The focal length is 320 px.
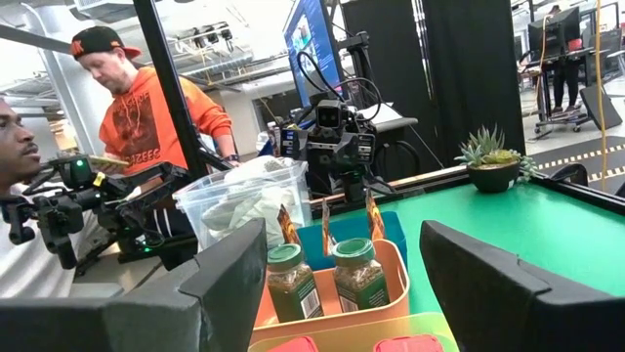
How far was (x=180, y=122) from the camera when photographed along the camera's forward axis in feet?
2.449

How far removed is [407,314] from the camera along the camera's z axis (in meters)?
0.291

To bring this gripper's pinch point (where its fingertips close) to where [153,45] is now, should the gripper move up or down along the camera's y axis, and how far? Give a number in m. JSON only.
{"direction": "up", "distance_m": 0.328}

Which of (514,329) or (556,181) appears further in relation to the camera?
(556,181)

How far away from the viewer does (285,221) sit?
0.481m

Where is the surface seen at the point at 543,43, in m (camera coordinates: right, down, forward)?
(2.972, -1.756, 4.095)

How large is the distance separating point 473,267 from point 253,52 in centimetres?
498.0

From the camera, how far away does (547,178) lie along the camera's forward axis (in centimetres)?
63.2

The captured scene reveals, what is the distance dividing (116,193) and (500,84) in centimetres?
222.9

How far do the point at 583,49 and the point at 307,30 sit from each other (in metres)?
4.471

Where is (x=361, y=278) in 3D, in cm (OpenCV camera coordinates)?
(4.7, 10.2, 32.1)

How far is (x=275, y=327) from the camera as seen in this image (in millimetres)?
289

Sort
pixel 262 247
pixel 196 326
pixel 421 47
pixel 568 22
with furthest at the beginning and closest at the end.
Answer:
pixel 568 22
pixel 421 47
pixel 262 247
pixel 196 326

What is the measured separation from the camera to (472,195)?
27.40 inches

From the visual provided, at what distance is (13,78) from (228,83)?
2427 millimetres

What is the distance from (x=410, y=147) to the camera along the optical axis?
1.599 meters

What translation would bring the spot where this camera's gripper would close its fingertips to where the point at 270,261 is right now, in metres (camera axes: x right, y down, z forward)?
(-0.063, 0.076, 0.250)

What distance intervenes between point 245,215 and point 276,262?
27.6 cm

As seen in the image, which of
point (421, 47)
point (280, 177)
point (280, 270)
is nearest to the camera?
point (280, 270)

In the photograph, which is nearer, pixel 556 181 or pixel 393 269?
pixel 393 269

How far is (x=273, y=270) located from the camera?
14.14 inches

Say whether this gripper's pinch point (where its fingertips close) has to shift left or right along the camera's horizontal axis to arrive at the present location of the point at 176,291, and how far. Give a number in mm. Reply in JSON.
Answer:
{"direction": "left", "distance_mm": 38}

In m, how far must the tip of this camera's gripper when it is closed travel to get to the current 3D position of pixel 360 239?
0.241

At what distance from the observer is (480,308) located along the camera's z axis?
0.072m

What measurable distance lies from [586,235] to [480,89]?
1.997 m

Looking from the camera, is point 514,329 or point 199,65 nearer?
point 514,329

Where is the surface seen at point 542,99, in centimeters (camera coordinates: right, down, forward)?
(319.1, -110.9, 442.0)
